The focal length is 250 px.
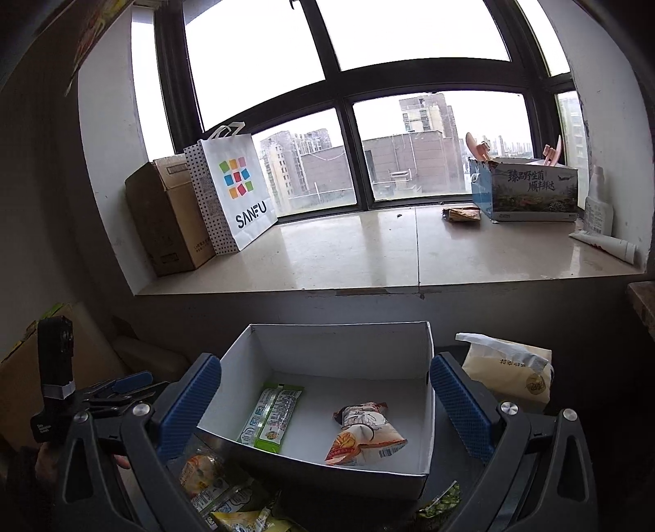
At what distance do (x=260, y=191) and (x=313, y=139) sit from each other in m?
0.294

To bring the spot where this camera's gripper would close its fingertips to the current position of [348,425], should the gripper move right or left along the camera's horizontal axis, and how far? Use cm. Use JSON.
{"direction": "right", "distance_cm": 2.6}

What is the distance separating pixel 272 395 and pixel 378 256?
1.099 feet

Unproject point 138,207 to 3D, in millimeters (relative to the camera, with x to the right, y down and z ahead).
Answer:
(-643, -264, 680)

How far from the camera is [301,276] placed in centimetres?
50.8

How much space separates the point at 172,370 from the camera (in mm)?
724

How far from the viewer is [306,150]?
2.891 feet

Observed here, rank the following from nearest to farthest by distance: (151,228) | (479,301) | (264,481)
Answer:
(264,481) < (479,301) < (151,228)

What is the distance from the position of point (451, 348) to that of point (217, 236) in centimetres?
76.2

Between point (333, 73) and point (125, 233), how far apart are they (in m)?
0.934

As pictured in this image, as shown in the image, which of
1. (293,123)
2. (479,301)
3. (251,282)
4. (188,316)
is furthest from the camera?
(293,123)

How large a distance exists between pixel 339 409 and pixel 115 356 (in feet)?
4.108

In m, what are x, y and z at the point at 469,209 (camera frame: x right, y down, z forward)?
(0.428, -0.216, 0.625)

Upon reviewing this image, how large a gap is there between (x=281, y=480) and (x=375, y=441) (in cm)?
15.6

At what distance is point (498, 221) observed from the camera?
0.530m

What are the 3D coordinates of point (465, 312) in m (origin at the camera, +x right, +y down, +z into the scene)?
(0.236, 0.049, 0.367)

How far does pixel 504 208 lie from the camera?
0.505 meters

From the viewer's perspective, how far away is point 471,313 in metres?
0.363

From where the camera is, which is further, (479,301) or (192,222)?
(192,222)

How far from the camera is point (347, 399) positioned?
368 millimetres

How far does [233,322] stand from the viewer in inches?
22.47

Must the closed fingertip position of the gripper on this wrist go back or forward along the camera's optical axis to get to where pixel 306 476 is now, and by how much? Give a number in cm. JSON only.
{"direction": "forward", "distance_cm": 7.9}

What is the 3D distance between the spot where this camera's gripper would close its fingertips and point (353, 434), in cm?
14.5

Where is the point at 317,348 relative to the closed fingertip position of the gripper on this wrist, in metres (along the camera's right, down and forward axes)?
(-0.009, 0.065, 0.257)

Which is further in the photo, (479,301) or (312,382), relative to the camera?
(312,382)

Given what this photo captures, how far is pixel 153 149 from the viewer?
0.786m
